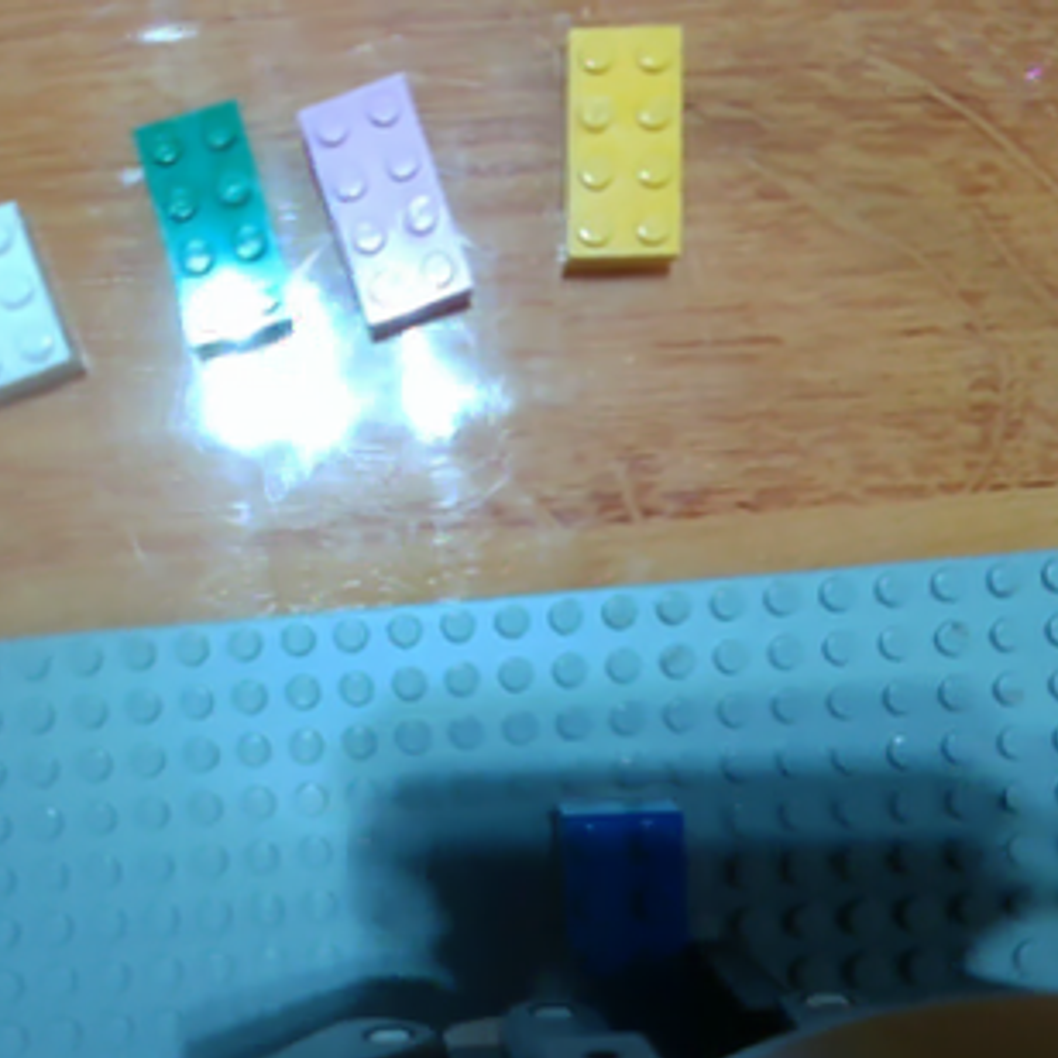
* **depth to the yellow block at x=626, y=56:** 22 cm
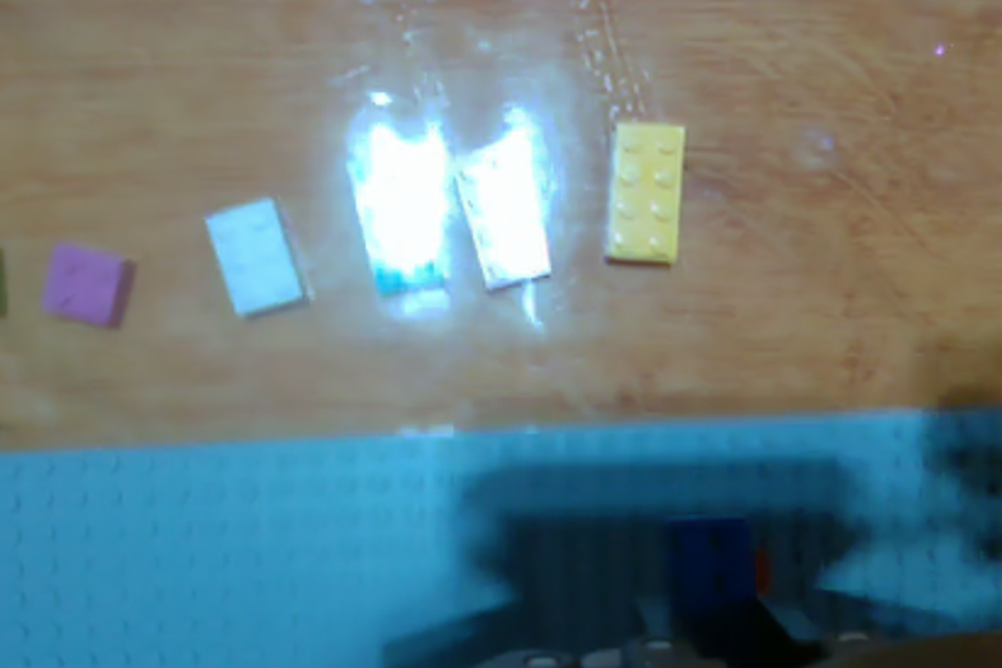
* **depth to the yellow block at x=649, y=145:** 26 cm
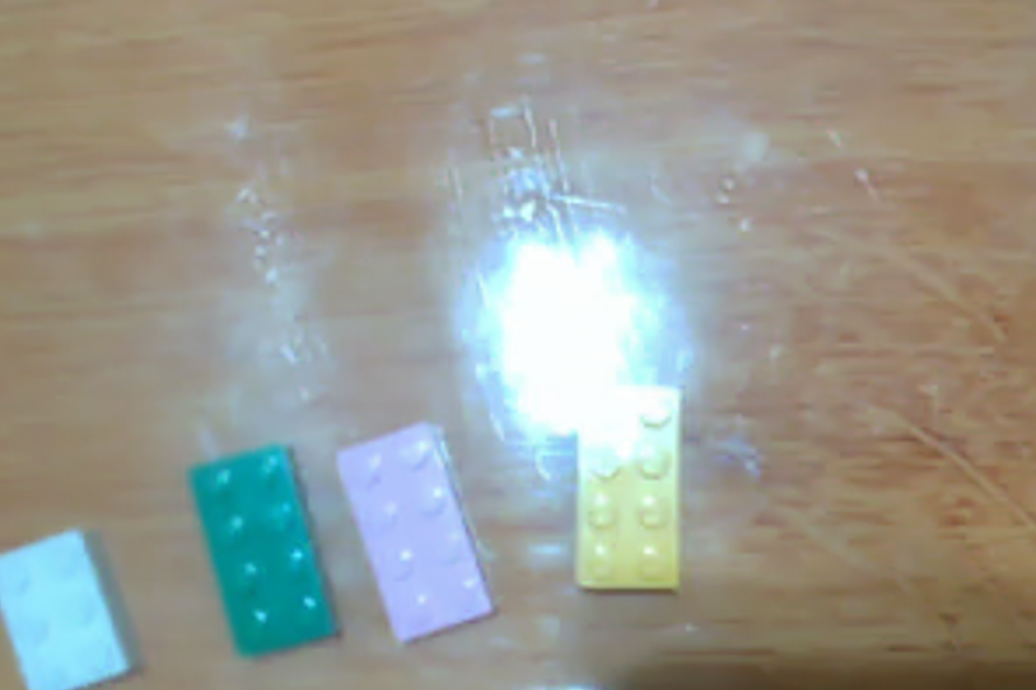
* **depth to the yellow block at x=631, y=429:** 25 cm
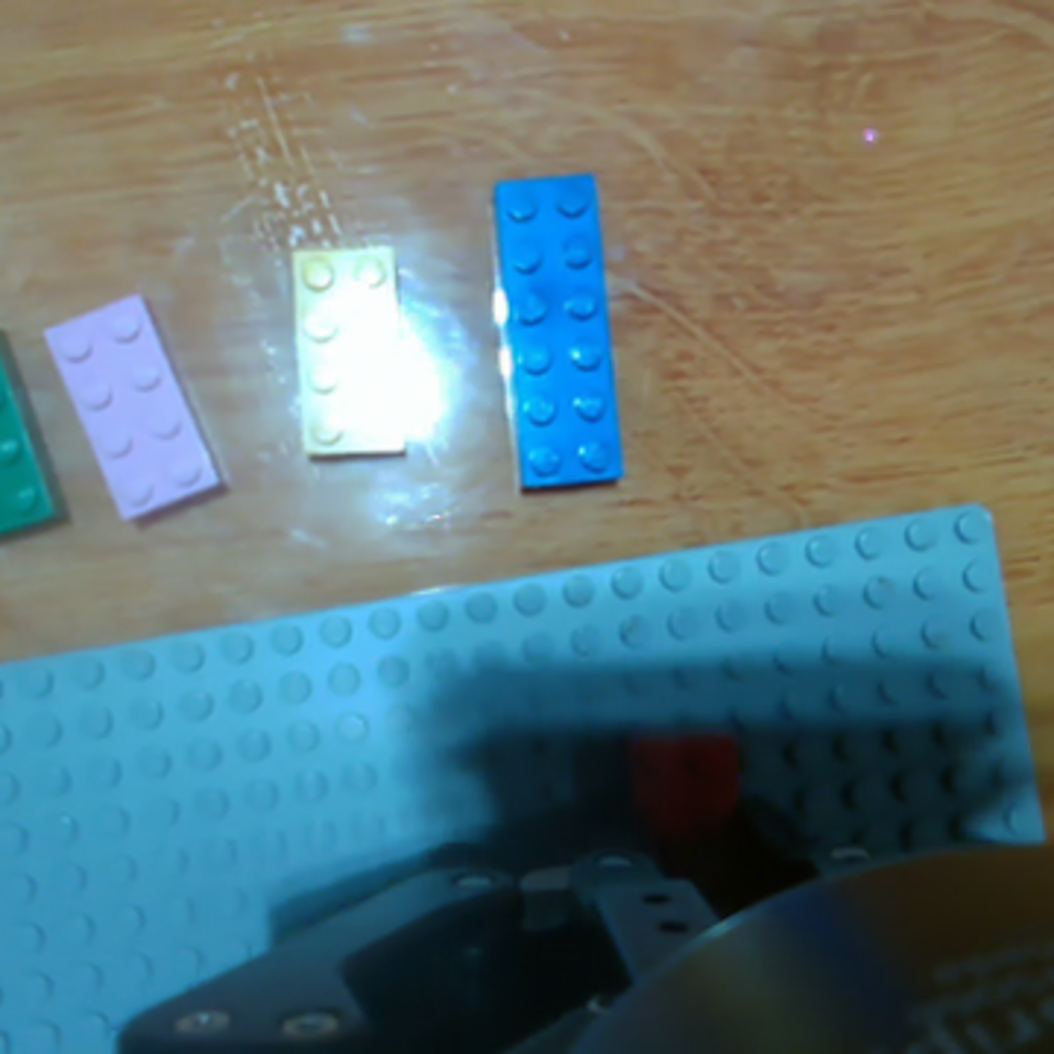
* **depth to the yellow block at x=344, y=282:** 21 cm
